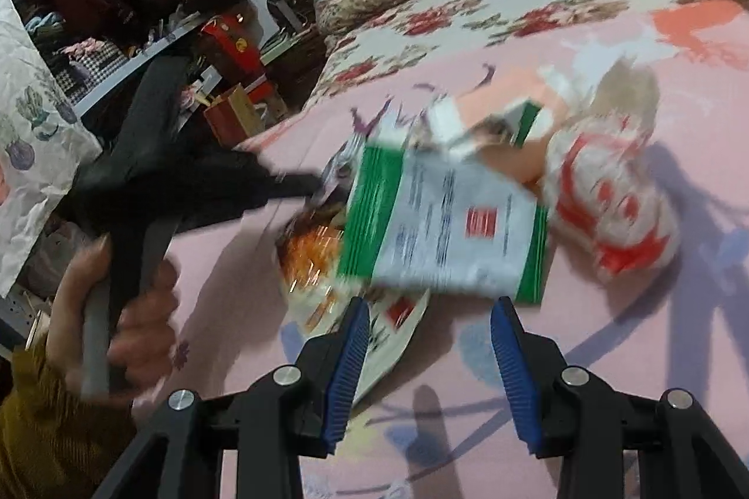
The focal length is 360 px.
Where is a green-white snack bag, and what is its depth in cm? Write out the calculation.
Location: (429, 220)
Edge pixels: (348, 212), (545, 234)
Size in the image = √((545 − 348)² + (234 − 212)²) = 198 px
Physical size ≈ 9.4 cm
Distance = focal length × physical size ÷ size in the image = 360 × 9.4 ÷ 198 = 17.1 cm
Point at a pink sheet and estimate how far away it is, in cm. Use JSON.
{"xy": [439, 451], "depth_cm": 12.3}
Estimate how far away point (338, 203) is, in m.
0.218
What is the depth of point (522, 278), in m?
0.151
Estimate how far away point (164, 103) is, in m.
0.170
